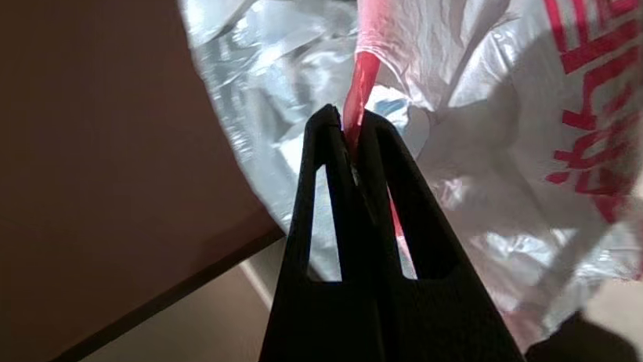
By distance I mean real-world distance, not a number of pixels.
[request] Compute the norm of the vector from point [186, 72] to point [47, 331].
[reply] 420 mm.
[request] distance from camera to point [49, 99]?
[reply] 661 mm.
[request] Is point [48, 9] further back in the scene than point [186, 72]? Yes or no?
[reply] No.
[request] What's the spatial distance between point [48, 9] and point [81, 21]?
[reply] 42 mm.
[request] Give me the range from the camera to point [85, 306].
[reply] 727 mm.
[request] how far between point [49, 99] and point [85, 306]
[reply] 298 mm.
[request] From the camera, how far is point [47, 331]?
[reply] 701 mm.
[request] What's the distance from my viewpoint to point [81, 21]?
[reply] 673 mm.
